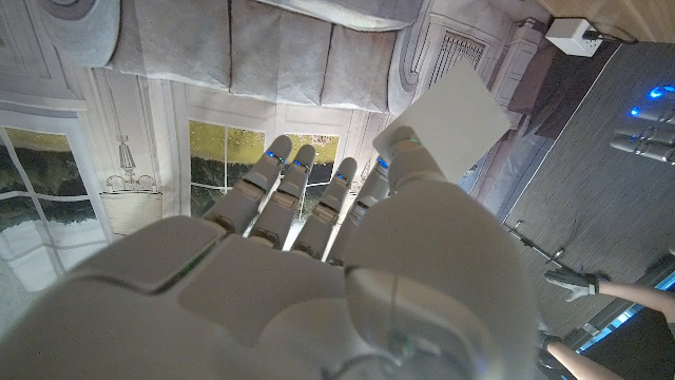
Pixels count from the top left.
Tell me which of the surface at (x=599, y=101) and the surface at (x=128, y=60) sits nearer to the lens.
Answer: the surface at (x=128, y=60)
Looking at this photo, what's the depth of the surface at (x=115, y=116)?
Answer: about 436 mm
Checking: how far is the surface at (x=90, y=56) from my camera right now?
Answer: about 380 mm
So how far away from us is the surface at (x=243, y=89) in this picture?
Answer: about 464 mm
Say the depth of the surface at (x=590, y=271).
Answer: about 1509 mm
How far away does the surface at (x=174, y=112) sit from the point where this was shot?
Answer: about 464 mm
